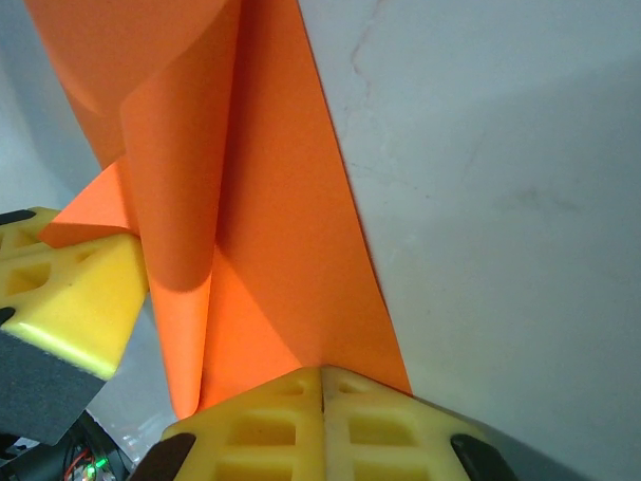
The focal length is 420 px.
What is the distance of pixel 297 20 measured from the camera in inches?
2.44

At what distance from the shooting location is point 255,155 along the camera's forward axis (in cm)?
7.9

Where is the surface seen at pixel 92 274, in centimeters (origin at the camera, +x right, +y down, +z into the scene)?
(-6.2, 0.9, 11.1)

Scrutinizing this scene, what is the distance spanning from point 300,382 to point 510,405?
0.126 feet

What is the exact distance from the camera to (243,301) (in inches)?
4.09

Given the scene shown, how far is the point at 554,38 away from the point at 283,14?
3.9 cm

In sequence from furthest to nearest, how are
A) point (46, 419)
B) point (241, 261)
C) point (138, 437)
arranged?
point (138, 437), point (46, 419), point (241, 261)

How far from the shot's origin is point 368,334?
0.078 metres

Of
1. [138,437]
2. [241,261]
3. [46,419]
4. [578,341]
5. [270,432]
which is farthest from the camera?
[138,437]

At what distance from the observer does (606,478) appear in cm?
5.6

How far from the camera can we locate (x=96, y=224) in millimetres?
117

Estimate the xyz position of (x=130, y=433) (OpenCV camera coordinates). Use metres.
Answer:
(-0.147, 0.149, 0.316)

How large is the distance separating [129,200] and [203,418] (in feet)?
0.228

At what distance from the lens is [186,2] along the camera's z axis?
0.236 feet

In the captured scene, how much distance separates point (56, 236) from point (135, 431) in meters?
0.240

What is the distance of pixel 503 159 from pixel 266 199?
0.046 m

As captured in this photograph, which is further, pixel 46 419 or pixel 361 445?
pixel 46 419

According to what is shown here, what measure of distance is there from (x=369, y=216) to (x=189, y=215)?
3.7cm

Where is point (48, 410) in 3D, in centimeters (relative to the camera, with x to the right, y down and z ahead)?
(-7.8, 4.9, 11.7)

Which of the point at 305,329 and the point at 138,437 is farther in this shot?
the point at 138,437

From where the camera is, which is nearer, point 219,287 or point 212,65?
point 212,65

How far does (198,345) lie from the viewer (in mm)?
114

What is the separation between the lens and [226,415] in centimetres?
6.9
